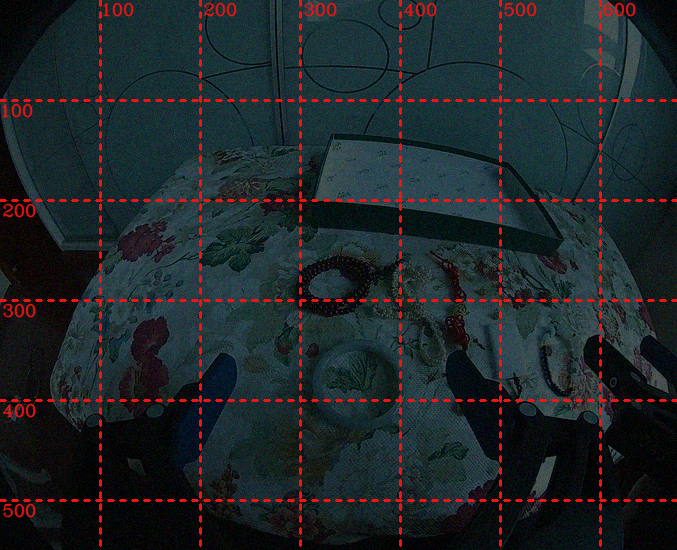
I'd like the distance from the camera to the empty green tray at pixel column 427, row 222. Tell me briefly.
Looks like 26.3 cm.
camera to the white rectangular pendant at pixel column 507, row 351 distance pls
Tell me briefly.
19.3 cm, roughly.
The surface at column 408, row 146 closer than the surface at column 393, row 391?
nope
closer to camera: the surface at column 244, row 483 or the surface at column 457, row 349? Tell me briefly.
Closer: the surface at column 244, row 483
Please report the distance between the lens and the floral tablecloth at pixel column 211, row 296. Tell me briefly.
Roughly 22.6 cm.
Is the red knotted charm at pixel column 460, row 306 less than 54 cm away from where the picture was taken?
yep
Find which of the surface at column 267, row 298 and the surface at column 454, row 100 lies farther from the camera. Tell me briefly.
The surface at column 454, row 100, I'd say.
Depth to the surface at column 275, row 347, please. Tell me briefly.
Maybe 20.0 cm.
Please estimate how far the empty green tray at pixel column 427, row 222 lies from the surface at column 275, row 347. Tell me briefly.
19.7 cm
